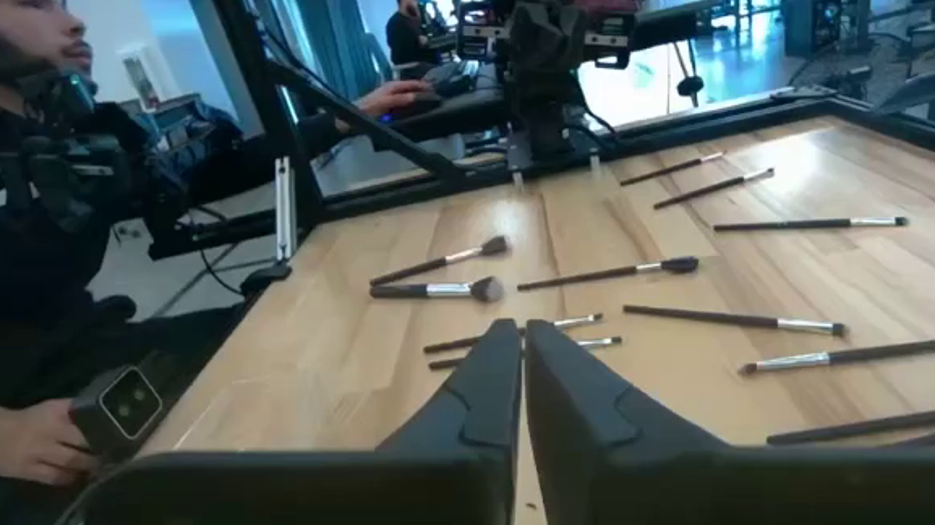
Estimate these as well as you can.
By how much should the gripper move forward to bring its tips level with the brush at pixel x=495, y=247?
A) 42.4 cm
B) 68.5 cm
A) 42.4 cm
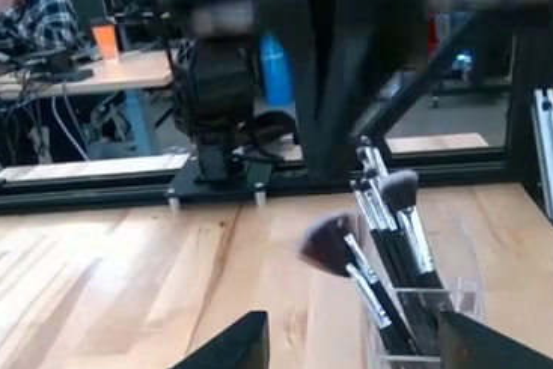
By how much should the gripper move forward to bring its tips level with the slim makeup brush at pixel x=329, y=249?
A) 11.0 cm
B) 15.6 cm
B) 15.6 cm
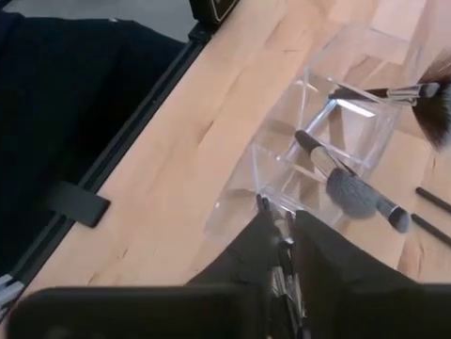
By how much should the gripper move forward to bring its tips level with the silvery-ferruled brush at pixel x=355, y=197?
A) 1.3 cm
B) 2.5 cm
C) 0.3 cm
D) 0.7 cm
B) 2.5 cm
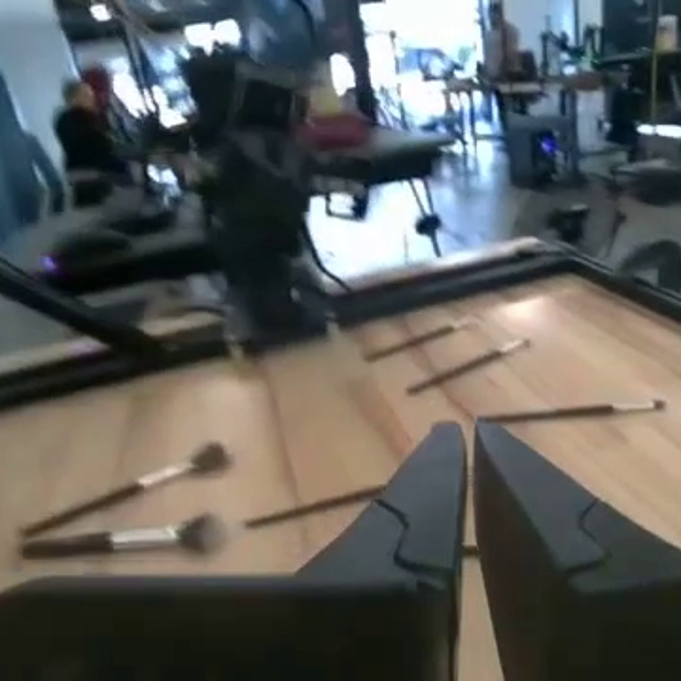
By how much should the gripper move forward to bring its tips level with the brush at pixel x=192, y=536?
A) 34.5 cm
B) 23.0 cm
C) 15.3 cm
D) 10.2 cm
B) 23.0 cm
